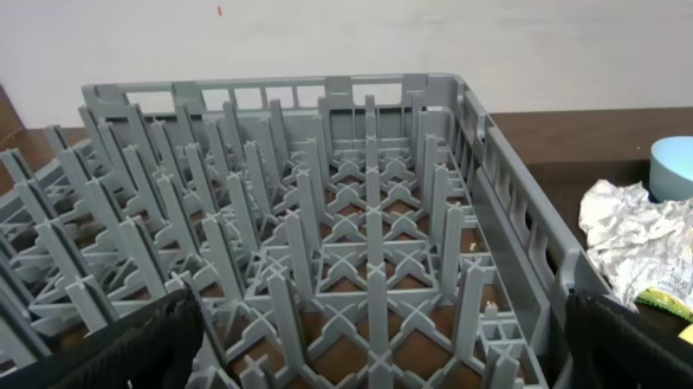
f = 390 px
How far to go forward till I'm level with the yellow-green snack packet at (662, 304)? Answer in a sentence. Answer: The approach depth from the fingertips to the yellow-green snack packet at (662, 304) is about 5.4 inches.
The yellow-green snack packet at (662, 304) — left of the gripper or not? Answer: no
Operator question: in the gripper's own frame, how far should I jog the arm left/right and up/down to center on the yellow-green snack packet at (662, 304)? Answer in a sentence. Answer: The in-plane displacement from the gripper axis to the yellow-green snack packet at (662, 304) amounts to 8.1 inches right and 5.2 inches down.
